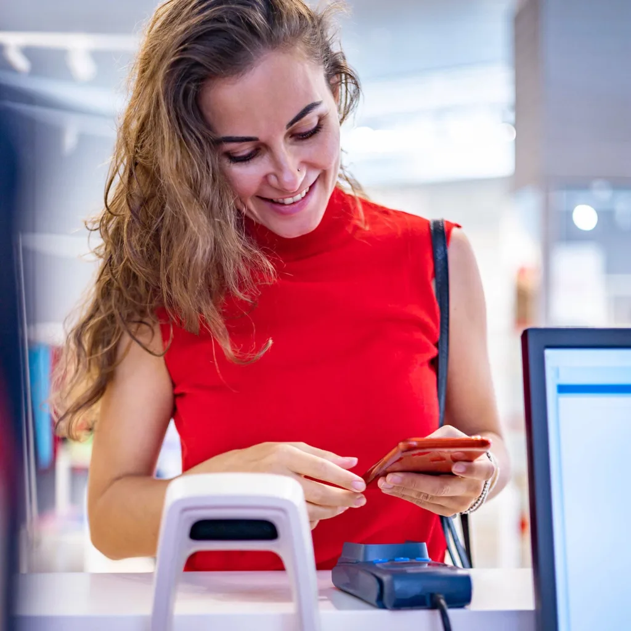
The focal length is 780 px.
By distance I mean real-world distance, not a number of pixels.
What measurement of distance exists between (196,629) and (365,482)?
10.2 inches

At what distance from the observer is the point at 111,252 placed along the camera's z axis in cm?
119

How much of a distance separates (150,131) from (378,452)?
1.87ft

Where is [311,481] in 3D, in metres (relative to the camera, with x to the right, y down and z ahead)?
(0.00, 0.18, 0.85)

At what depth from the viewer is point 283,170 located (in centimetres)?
105

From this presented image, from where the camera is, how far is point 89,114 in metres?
2.71

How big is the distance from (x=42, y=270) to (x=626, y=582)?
492 millimetres

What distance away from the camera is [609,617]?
1.94ft

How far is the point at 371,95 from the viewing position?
4.84 metres

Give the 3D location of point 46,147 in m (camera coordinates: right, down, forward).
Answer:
(-0.11, -0.07, 0.33)

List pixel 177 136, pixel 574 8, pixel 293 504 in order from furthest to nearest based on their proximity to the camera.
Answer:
pixel 574 8 > pixel 177 136 > pixel 293 504

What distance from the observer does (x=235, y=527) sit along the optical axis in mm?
579

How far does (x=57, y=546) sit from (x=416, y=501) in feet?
7.68

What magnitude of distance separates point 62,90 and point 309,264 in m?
2.55

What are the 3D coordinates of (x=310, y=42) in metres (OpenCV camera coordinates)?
(-0.01, -0.39, 1.12)

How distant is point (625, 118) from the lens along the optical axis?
343 centimetres

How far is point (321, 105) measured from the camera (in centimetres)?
106

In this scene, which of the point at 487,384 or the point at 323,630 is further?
the point at 487,384

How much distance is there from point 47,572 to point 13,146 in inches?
23.0

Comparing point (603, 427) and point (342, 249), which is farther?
point (342, 249)

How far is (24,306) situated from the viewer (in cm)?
32

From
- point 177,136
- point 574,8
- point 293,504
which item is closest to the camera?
point 293,504

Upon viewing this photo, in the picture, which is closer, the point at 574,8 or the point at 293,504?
the point at 293,504
